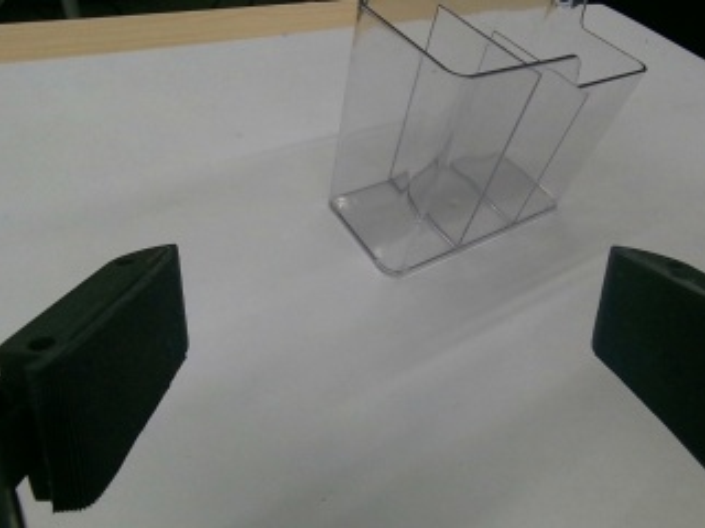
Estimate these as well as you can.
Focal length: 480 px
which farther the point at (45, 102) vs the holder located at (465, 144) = The point at (45, 102)
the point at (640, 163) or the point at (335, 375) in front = The point at (335, 375)
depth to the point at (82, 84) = 28.9 cm
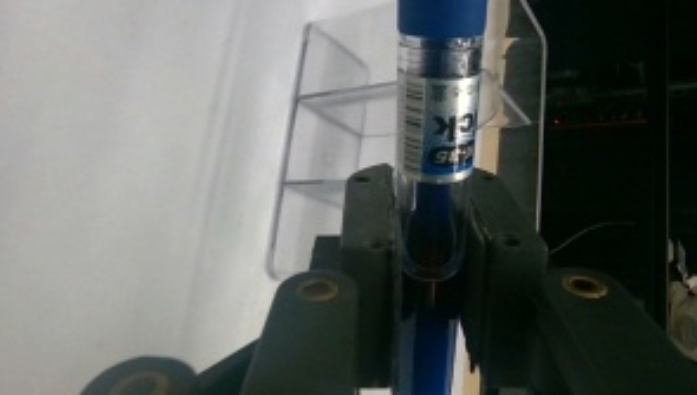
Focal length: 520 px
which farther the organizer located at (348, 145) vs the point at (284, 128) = The organizer located at (348, 145)
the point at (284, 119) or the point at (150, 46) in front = The point at (150, 46)
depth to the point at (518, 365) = 7.2 cm
